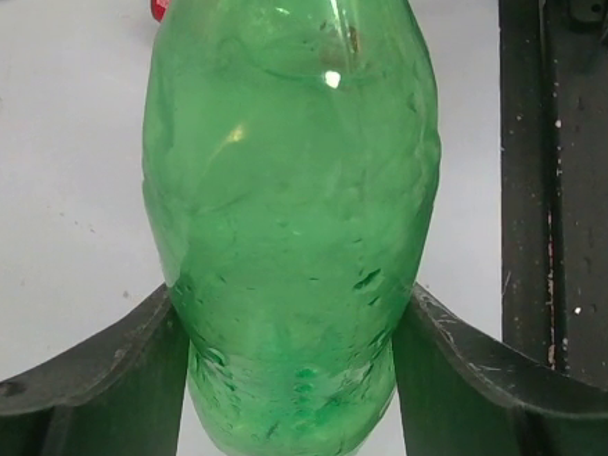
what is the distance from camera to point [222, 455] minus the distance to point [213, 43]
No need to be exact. 258 mm
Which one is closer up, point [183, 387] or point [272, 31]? point [272, 31]
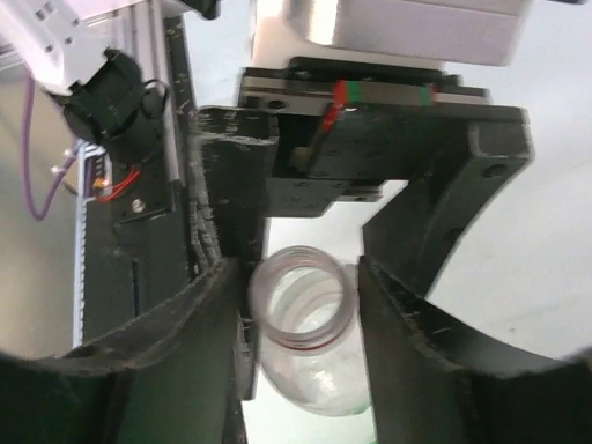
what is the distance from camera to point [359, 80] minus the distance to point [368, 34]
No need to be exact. 43 mm
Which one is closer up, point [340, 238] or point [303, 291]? point [303, 291]
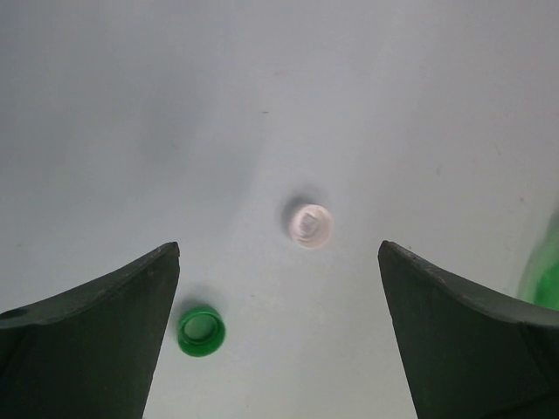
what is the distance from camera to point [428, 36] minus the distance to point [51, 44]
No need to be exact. 80 mm
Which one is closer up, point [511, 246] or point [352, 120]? point [352, 120]
